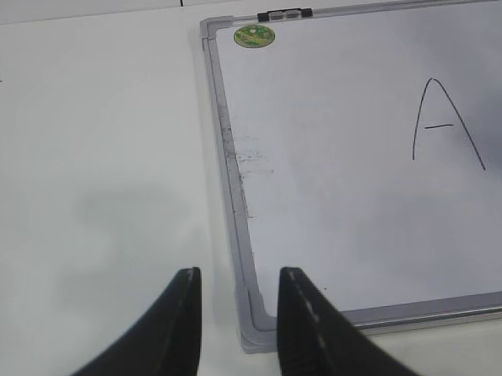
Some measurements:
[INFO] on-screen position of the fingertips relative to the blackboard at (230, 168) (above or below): Below.
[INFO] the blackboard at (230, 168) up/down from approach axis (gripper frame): 0.05m down.
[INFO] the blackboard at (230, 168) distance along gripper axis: 0.29m.
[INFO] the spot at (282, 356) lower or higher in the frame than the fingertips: Lower.
